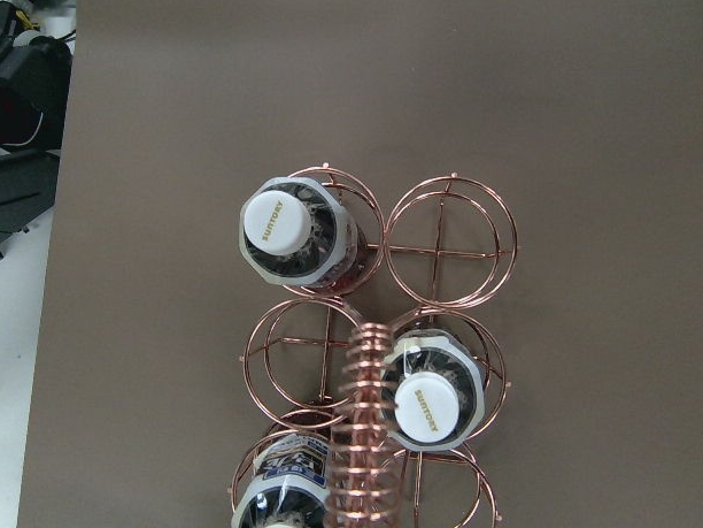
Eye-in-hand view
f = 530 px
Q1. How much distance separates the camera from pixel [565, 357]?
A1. about 17.6 inches

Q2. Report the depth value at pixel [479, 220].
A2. about 18.0 inches

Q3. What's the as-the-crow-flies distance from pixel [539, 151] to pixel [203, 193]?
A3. about 11.6 inches

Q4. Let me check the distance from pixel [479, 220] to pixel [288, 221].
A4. about 9.1 inches

